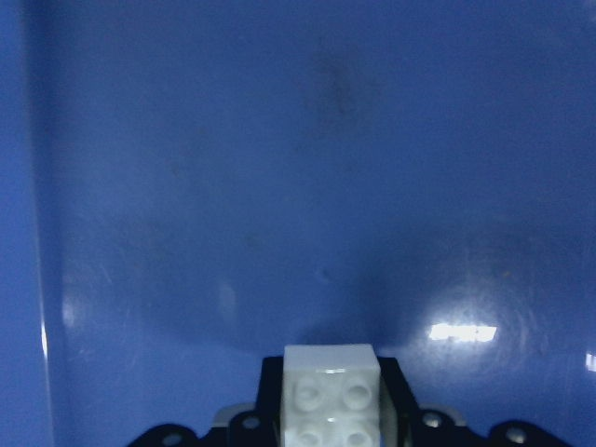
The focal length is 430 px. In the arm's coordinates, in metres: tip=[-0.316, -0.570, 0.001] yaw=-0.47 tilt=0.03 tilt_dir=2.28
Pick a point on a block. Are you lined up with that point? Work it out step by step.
Block: at (330, 396)
Where the gripper would land: (333, 380)
Error right in the picture ≈ -0.002 m
Error up in the picture ≈ 0.001 m
Picture right, in the arm's axes = (cos(yaw), sin(yaw)) = (cos(-0.47), sin(-0.47)) = (0.892, -0.453)
Picture up, in the arm's axes = (-sin(yaw), cos(yaw)) = (0.453, 0.892)
Move = error right × picture right + error up × picture up = -0.002 × (0.892, -0.453) + 0.001 × (0.453, 0.892) = (-0.001, 0.002) m
New position = tip + move = (-0.316, -0.570) + (-0.001, 0.002) = (-0.317, -0.568) m
Distance to move = √((-0.001)² + 0.002²) = 0.002 m
Lined up (within 0.02 m)? 0.002 < 0.02, so yes
